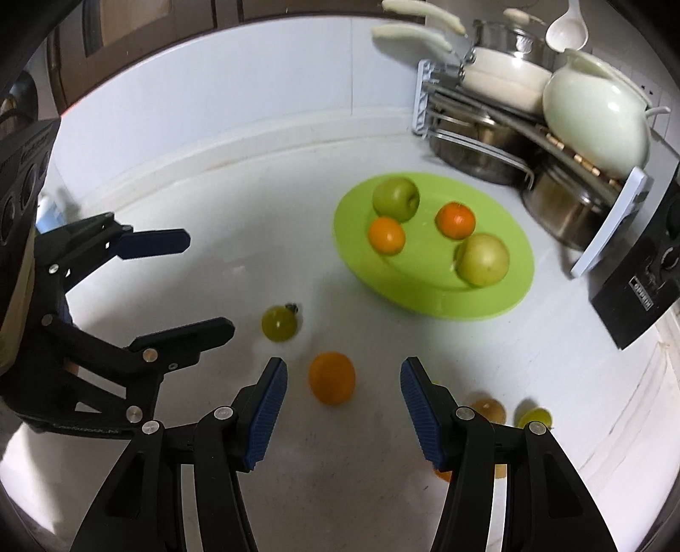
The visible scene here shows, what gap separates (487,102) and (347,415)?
0.406m

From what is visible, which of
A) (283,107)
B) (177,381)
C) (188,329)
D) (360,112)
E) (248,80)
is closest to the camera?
(188,329)

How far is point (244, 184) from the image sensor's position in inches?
13.52

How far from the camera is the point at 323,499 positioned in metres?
0.132

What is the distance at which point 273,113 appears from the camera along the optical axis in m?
0.359

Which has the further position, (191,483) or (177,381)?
(177,381)

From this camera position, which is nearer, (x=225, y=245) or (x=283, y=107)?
(x=225, y=245)

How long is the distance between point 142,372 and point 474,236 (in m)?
0.246

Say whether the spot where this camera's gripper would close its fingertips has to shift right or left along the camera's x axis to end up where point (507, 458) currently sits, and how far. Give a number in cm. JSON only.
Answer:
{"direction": "right", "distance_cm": 5.2}

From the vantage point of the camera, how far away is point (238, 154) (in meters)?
0.384

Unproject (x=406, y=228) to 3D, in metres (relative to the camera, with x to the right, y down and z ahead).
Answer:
(0.068, -0.069, 0.272)

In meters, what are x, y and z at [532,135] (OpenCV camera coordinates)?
(0.224, -0.187, 0.209)

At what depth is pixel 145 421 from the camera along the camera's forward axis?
0.221 feet

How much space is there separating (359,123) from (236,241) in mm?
326

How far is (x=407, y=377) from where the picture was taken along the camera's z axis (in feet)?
0.352

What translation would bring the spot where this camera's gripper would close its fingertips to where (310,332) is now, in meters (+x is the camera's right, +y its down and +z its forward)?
(-0.028, -0.005, 0.078)

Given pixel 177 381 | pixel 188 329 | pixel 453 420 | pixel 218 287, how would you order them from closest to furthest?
pixel 453 420 → pixel 188 329 → pixel 177 381 → pixel 218 287

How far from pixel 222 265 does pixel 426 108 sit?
44.4 centimetres

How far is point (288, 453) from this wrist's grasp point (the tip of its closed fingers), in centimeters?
8.6

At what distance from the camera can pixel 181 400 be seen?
16.9cm

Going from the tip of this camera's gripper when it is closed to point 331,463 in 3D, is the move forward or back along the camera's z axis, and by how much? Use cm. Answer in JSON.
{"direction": "forward", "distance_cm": 1.9}

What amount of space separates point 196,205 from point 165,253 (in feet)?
0.714

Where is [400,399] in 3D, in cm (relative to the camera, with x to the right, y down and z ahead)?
(4.1, 7.7, 17.4)

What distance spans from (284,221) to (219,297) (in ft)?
0.383

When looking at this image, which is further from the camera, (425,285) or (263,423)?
(425,285)

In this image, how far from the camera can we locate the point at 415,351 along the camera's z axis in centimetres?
19.6

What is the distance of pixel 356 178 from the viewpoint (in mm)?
342
